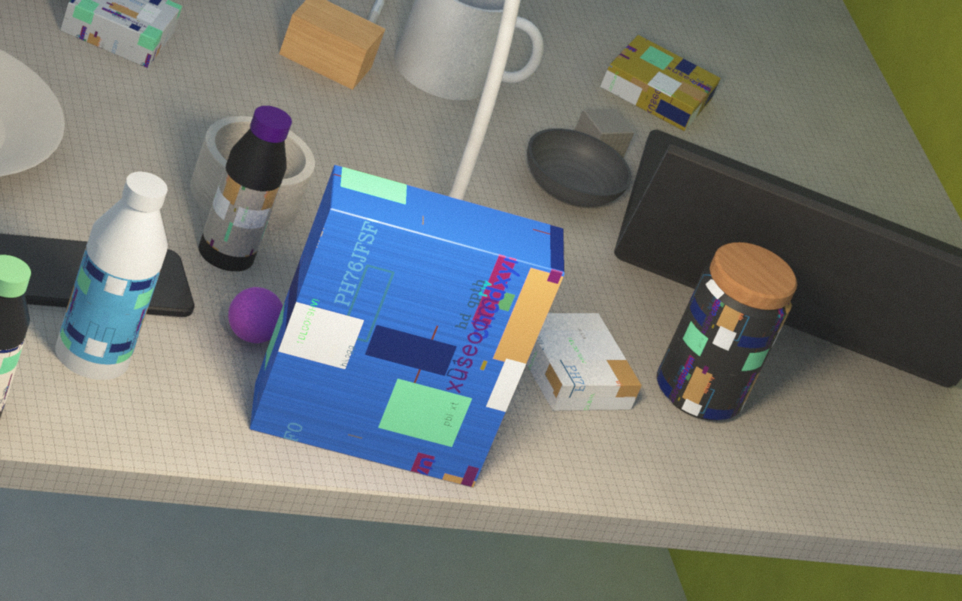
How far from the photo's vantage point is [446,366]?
87.50 inches

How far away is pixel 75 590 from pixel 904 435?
0.892 metres

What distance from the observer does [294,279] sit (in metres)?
2.238

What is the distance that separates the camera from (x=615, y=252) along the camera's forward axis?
2589 millimetres

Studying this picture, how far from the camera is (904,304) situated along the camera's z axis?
250.5 cm

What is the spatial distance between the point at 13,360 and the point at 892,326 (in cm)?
78.4

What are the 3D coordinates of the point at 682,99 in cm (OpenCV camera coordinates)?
(18.3, -18.3, 278.7)

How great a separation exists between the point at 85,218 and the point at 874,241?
0.623 m

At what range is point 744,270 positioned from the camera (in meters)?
2.396

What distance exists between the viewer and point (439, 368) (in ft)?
7.296

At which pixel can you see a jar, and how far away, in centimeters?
(727, 331), 239.6 centimeters

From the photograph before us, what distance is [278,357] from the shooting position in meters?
2.219

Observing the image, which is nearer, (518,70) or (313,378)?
(313,378)

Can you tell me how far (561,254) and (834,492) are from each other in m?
0.379

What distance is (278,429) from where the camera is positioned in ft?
7.410

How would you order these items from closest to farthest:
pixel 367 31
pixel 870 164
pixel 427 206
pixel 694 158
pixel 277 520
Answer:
pixel 427 206 → pixel 694 158 → pixel 367 31 → pixel 870 164 → pixel 277 520

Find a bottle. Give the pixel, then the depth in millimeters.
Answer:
[246, 192], 2361 millimeters

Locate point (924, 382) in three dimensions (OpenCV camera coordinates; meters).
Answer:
(0.377, 0.069, 2.600)

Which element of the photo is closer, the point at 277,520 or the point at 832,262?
the point at 832,262
